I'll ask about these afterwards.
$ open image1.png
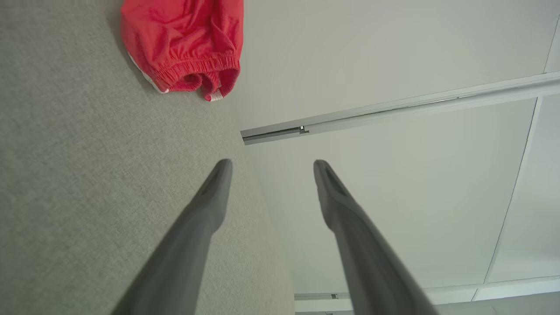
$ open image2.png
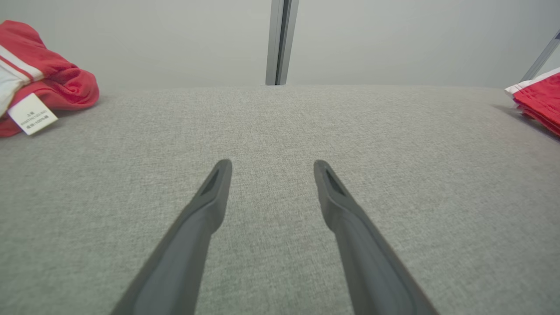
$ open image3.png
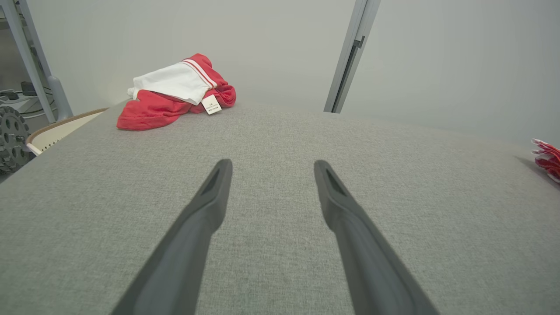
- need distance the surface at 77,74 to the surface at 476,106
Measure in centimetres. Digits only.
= 143
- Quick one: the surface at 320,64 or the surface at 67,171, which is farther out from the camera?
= surface at 320,64
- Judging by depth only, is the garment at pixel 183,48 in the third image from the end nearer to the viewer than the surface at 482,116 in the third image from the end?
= Yes
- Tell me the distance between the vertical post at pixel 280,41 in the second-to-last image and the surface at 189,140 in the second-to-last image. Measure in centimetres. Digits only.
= 48
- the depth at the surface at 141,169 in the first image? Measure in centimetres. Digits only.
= 19
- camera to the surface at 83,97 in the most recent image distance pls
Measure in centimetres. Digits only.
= 77
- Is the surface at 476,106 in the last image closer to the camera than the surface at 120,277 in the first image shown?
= No
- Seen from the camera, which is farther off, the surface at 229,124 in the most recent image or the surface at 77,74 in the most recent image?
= surface at 77,74 in the most recent image
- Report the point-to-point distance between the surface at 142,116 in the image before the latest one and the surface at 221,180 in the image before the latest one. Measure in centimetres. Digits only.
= 18
